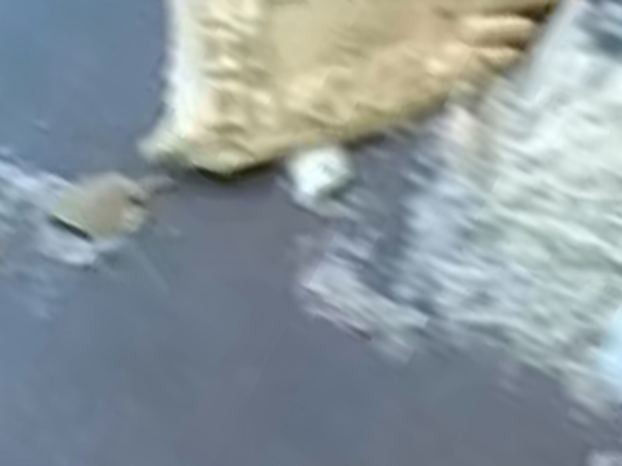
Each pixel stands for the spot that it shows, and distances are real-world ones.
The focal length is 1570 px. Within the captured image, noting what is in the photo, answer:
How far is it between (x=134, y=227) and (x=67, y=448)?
0.10 meters

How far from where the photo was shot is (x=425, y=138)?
0.67 m

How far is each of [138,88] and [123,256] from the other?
8.3 cm

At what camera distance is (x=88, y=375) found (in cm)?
60.4

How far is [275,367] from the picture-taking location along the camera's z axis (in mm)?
611

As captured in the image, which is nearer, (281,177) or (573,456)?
(573,456)

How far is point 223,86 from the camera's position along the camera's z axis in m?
0.66

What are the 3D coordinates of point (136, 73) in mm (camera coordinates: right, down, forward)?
(-76, -70, 680)

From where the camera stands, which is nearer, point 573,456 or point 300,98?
point 573,456

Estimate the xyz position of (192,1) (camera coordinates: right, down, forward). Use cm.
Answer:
(-5.1, -10.1, 67.5)

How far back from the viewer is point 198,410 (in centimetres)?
59.8

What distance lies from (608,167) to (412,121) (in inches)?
3.28

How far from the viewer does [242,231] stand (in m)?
0.65

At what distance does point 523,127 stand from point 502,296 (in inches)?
3.28

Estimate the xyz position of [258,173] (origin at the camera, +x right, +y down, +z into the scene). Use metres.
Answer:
(-0.022, -0.025, 0.656)

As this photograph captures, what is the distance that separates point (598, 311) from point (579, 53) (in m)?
0.13

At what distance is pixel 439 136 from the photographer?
2.210ft

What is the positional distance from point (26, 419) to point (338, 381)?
0.394 feet

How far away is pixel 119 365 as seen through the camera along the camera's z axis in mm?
608

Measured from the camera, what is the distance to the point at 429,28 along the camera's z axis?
691mm
